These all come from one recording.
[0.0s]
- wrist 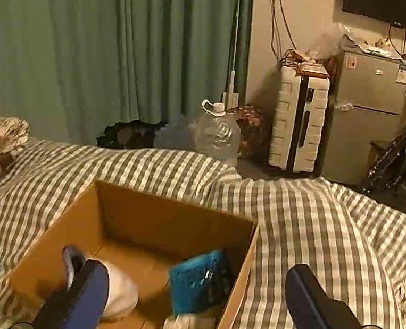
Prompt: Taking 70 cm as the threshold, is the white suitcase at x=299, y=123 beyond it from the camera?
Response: Yes

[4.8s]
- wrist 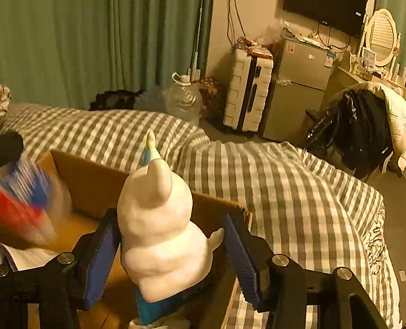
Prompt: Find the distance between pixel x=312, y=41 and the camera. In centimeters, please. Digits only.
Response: 134.4

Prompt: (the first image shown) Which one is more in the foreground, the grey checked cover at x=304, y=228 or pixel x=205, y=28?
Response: grey checked cover at x=304, y=228

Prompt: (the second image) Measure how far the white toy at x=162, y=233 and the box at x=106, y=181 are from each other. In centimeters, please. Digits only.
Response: 14.2

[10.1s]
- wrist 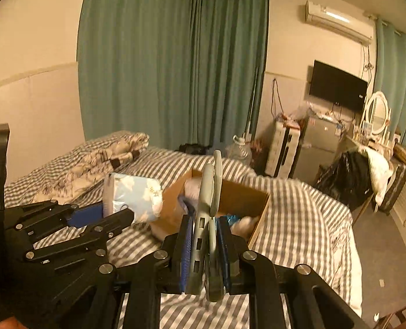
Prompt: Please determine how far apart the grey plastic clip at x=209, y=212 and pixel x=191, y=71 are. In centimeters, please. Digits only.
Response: 231.1

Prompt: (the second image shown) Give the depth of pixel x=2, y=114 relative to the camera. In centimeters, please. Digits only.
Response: 34.7

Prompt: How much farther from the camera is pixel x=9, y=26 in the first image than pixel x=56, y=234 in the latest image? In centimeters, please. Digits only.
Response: 75.1

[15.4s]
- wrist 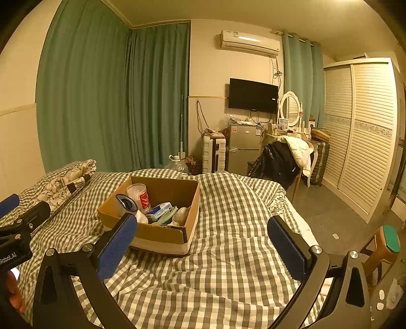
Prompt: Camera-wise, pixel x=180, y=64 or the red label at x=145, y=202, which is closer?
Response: red label at x=145, y=202

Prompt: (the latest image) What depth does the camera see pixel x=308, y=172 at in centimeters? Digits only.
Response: 103.1

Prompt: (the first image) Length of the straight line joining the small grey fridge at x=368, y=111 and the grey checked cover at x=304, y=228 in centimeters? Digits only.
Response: 148.7

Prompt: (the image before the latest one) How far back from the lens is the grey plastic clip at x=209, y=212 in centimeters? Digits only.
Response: 11.9

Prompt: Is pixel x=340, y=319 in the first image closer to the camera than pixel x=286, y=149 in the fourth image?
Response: Yes

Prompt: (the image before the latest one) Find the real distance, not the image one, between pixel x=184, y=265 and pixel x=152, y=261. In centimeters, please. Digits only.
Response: 1.5

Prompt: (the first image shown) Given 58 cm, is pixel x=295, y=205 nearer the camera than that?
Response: Yes

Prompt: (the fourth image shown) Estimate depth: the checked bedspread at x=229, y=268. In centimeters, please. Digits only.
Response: 24.7

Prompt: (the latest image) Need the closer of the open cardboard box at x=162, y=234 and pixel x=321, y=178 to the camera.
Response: open cardboard box at x=162, y=234

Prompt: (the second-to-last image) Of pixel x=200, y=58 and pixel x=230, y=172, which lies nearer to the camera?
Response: pixel x=230, y=172

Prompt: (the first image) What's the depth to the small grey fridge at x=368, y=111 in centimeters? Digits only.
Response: 161.9

